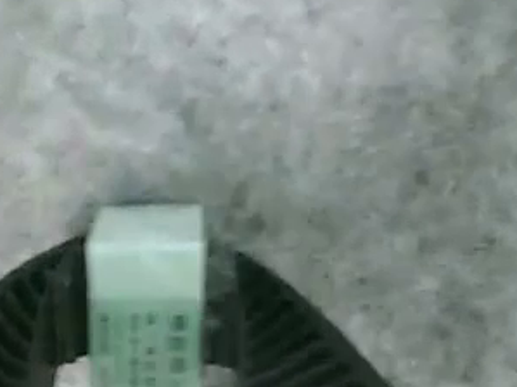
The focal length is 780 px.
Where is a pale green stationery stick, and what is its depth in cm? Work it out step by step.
Pixel: (144, 382)
Edges: (90, 380), (201, 380)
Apparent size = 201 - 90 = 111 px
True size ≈ 1.6 cm
Distance = focal length × true size / apparent size = 780 × 1.6 / 111 = 11.2 cm
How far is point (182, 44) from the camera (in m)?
0.116
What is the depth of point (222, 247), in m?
0.124
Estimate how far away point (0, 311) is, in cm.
10.8
